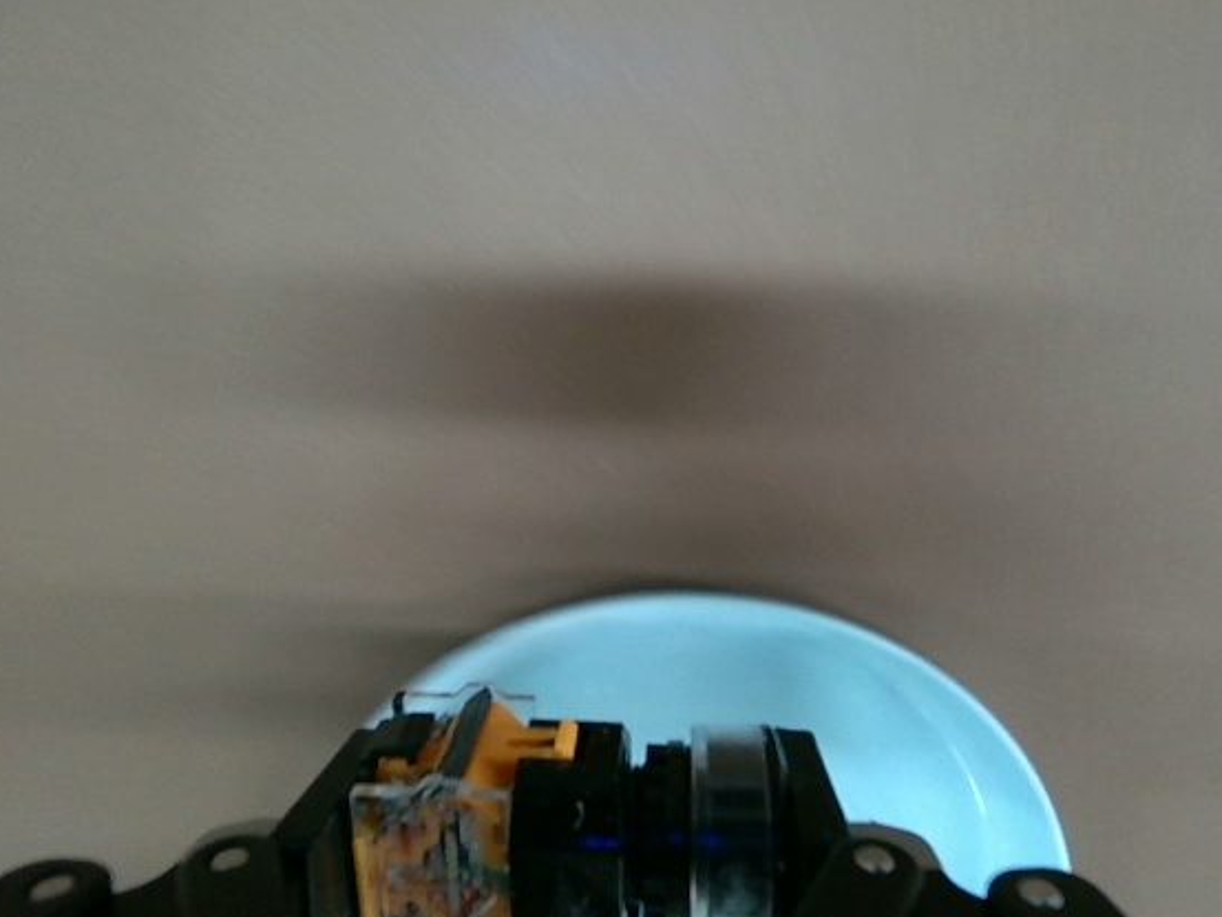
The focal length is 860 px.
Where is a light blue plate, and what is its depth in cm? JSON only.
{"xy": [907, 721], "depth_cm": 20.8}
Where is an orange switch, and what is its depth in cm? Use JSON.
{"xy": [451, 876], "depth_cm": 12.7}
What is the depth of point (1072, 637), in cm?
20.7
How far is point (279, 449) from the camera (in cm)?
19.6
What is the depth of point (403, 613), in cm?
20.6
